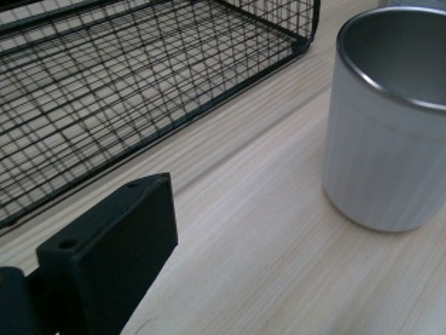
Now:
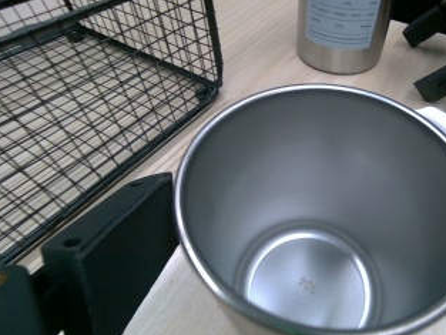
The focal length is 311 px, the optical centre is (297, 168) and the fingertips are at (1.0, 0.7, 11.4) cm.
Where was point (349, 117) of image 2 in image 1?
[437, 38]
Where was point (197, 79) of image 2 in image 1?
[289, 34]
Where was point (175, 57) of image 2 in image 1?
[273, 14]
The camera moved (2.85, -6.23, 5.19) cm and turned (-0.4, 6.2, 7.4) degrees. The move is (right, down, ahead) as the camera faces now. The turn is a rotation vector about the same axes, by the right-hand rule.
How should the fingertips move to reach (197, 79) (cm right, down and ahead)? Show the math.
Same point in image 1: (289, 34)
Lens distortion: small
Corrected for the turn = (289, 34) rotated by (0.4, -6.2, -7.4) degrees = (237, 34)
Shift in y = 34 - 79 = -45 px
Pixels from centre = 34 - 168 = -134 px
Depth = (focal length * move down - pixels from centre * move ahead) / shift = (311 * (-6.23) - (-134) * 5.19) / (-45) = (-1937.53 - (-695.46)) / (-45) = -1242.07 / (-45) = 27.6 cm
Right of the camera ~ -9.0 cm
Down from the camera ~ -8.0 cm
From the fingertips = (right, down, depth) - fingertips = (-9.0, -8.0, 27.6) - (1.0, 0.7, 11.4) = (-10.0, -8.7, 16.2) cm
Would the fingertips close on that exact spot? no
